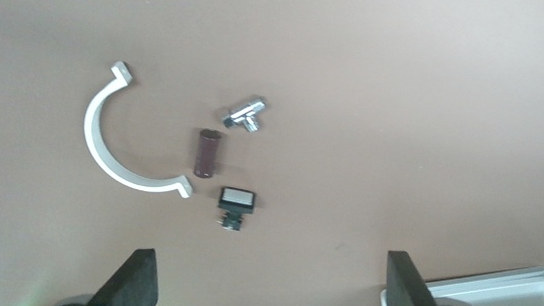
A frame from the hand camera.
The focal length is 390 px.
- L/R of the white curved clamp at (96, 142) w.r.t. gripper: left
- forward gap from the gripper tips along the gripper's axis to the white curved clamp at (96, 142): 358 millimetres
